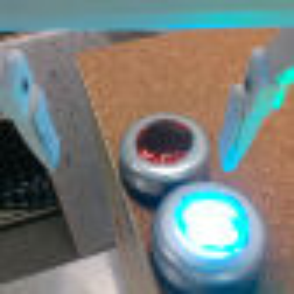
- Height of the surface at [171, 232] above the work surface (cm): 4.3
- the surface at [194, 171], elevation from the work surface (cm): 3.2
